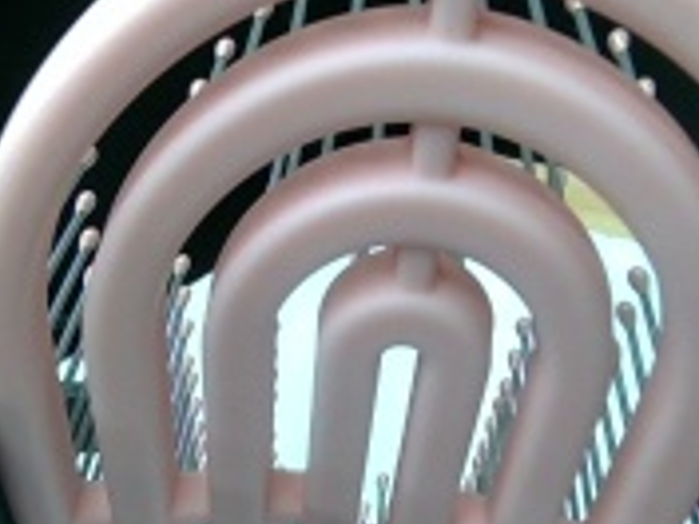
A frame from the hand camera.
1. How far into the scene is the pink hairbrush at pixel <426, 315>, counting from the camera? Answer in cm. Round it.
Maybe 7cm.
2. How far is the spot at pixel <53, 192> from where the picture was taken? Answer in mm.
Somewhere near 71mm.
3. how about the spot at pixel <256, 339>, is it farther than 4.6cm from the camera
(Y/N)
Y
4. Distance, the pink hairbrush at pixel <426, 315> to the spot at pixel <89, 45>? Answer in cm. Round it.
About 3cm, straight-line.
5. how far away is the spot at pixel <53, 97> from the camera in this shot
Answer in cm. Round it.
Depth: 7cm.
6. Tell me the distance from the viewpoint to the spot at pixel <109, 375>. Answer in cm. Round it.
About 8cm from the camera.
